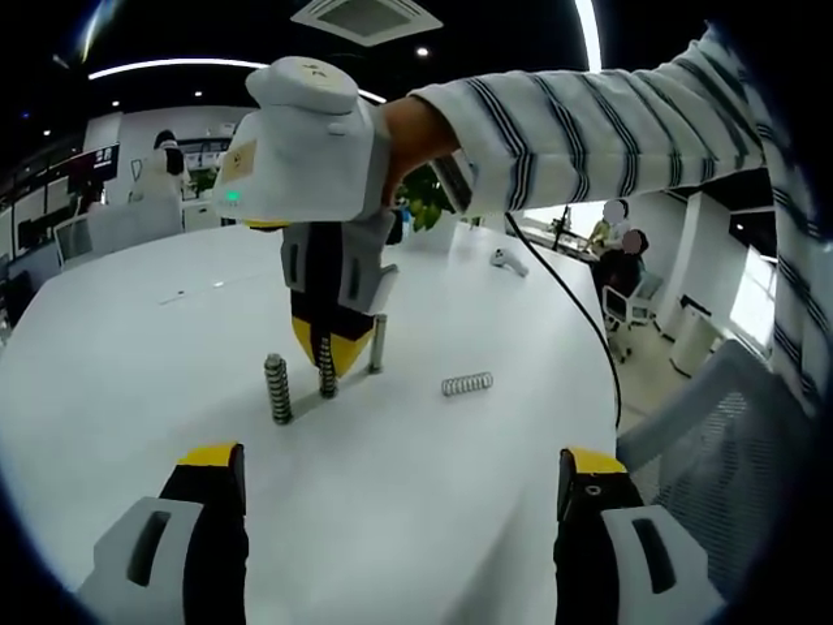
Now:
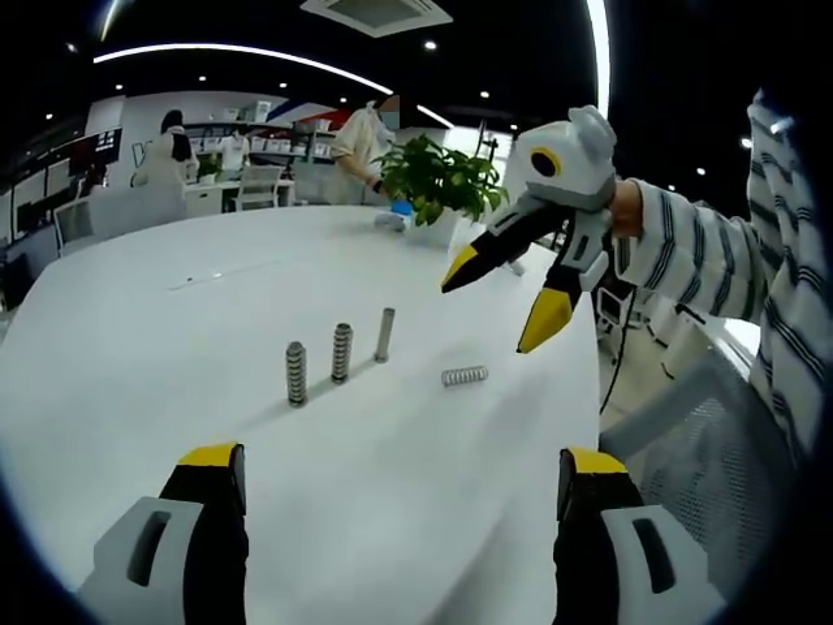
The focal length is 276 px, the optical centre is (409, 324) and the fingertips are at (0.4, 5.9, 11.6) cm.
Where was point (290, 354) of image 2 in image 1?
[269, 368]
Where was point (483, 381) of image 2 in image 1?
[487, 388]
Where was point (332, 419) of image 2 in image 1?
[324, 433]
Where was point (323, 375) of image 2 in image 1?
[310, 389]
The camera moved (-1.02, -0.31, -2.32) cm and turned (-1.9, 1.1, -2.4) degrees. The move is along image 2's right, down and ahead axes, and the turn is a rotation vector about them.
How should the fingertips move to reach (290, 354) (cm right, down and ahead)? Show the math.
Match in image 1: (269, 368)
Lens distortion: too large to triangulate
Depth by eye ≈ 18.5 cm
Right of the camera ≈ -8.5 cm
Down from the camera ≈ 2.2 cm
From the fingertips = (right, down, depth) − fingertips = (-8.5, 2.2, 18.5) − (0.4, 5.9, 11.6) = (-8.9, -3.7, 6.9) cm
Between the fingers? no
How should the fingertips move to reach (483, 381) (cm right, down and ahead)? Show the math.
Match in image 1: (487, 388)
Lens distortion: small
Without the rotation = (487, 388) rotated by (1.9, -1.1, 2.4) degrees = (478, 381)
Disparity in x = 478 − 483 = -5 px, too small to triangulate
Depth by eye ≈ 29.4 cm
Right of the camera ≈ 8.2 cm
Down from the camera ≈ 6.3 cm
From the fingertips = (right, down, depth) − fingertips = (8.2, 6.3, 29.4) − (0.4, 5.9, 11.6) = (7.8, 0.4, 17.8) cm
Between the fingers? no
